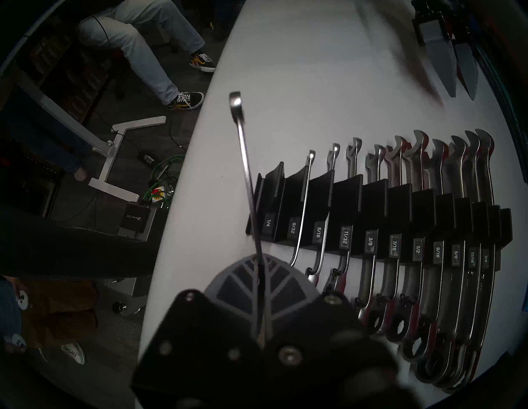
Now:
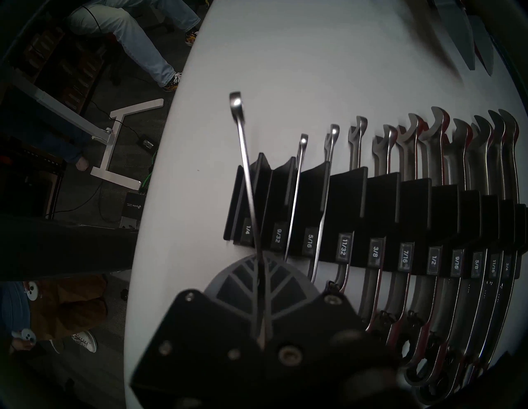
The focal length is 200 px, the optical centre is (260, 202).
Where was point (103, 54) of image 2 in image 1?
[108, 68]
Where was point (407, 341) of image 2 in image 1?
[401, 322]
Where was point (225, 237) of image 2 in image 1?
[247, 232]
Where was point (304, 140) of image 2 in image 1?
[312, 155]
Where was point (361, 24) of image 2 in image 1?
[358, 59]
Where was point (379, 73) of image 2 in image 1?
[372, 103]
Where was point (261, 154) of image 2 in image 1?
[281, 163]
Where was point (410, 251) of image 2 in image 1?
[398, 241]
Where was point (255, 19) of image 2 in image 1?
[269, 53]
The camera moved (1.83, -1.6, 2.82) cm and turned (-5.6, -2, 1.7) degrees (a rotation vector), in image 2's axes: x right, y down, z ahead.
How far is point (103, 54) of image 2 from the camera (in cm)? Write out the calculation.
Match in image 1: (108, 68)
Lens distortion: too large to triangulate
Estimated depth ~ 142.2 cm
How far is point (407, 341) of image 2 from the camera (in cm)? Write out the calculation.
Match in image 1: (401, 322)
Lens distortion: too large to triangulate
Estimated depth ~ 10.4 cm
